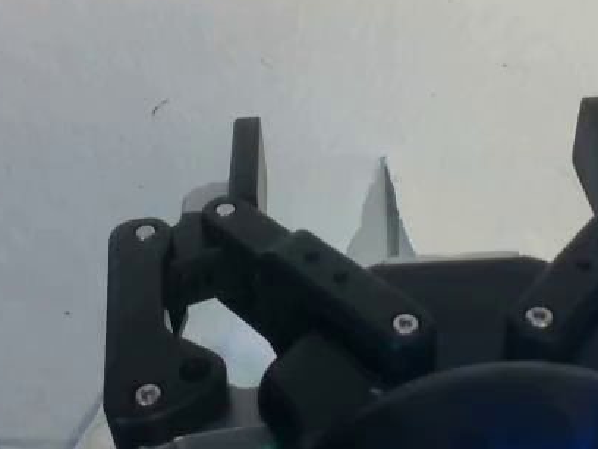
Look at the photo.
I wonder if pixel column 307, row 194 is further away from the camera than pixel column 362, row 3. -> Yes.
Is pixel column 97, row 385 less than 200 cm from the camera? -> Yes.
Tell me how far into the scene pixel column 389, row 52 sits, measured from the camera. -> About 56.6 cm.
